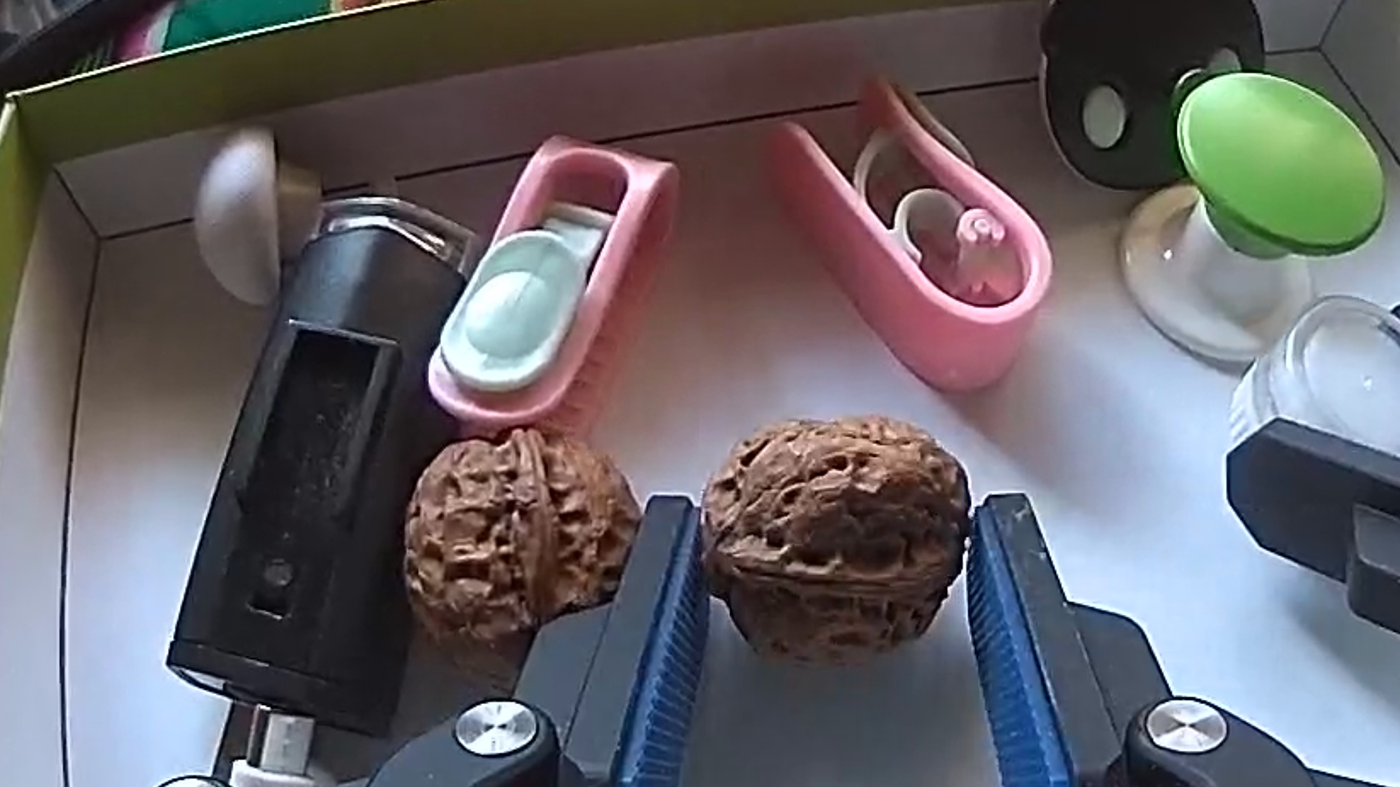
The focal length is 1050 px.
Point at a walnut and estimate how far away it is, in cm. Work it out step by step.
Pixel: (836, 531)
Endpoints: (704, 547), (965, 532)
Size in pixels = √((965 - 704)² + (547 - 532)²) = 261 px
Actual size ≈ 2.9 cm
Depth = focal length · actual size / size in pixels = 1050 · 2.9 / 261 = 11.7 cm
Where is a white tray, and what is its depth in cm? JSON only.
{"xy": [36, 468], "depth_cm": 11.4}
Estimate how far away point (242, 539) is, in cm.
10.2
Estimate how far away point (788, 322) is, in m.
0.15
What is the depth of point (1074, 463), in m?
0.14
